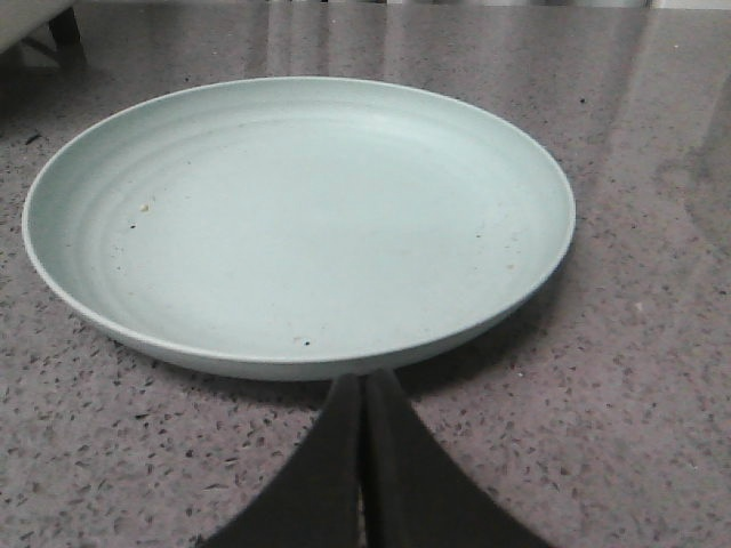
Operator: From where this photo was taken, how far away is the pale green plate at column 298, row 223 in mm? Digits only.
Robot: 233
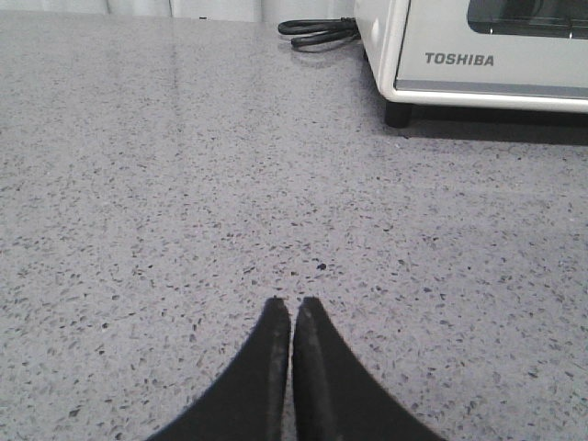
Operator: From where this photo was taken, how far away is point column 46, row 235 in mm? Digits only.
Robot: 204
